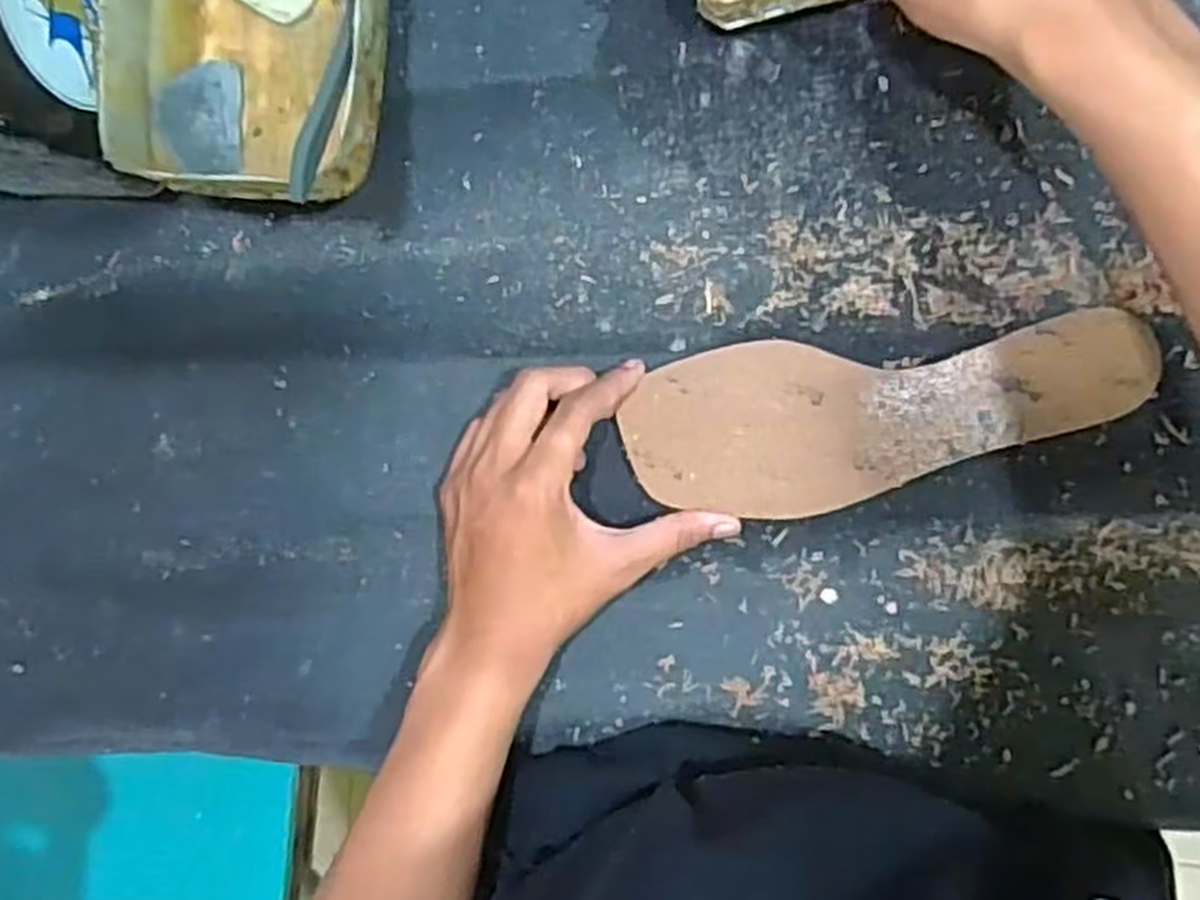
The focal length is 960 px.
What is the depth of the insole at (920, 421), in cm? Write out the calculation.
Opposite edges: (619, 438), (1157, 387)
True size ≈ 25.4 cm
Size in pixels = √((1157 - 619)² + (438 - 387)²) = 540 px
Depth = focal length · true size / size in pixels = 960 · 25.4 / 540 = 45.2 cm
